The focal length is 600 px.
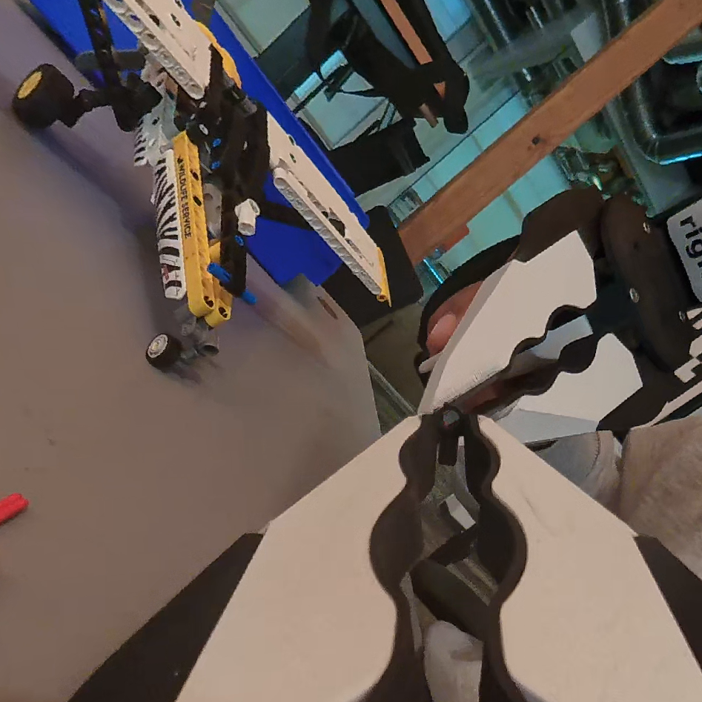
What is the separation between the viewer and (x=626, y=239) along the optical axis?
0.758ft

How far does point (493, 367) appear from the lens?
16.9cm

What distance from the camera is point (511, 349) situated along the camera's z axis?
0.174 m

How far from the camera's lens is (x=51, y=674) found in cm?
13.2

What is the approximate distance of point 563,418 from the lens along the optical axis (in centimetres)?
17.8

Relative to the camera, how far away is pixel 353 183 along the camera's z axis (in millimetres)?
2350

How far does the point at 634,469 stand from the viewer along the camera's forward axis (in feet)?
1.202

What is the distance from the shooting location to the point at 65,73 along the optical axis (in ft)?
1.693
